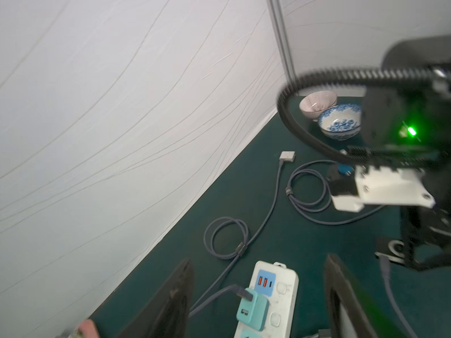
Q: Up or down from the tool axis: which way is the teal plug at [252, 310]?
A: down
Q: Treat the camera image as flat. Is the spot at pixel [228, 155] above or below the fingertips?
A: above
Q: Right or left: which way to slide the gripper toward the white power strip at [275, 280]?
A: right
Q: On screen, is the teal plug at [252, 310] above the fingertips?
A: no
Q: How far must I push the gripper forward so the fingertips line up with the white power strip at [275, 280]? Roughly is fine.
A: 14 cm
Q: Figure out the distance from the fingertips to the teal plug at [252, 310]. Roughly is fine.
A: 23 cm
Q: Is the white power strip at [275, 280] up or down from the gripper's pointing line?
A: down
